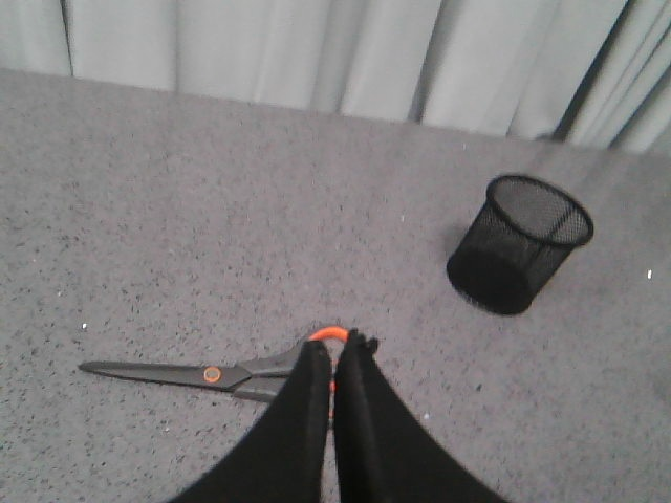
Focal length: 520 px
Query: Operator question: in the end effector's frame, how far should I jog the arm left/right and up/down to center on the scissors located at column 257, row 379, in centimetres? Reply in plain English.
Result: The sideways and vertical offset from the gripper's axis to the scissors located at column 257, row 379 is 5.1 centimetres left and 14.8 centimetres down.
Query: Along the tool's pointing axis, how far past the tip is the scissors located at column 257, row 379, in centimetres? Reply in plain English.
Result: Along the gripper's pointing direction, the scissors located at column 257, row 379 lies ahead of the fingertips by 20.0 centimetres.
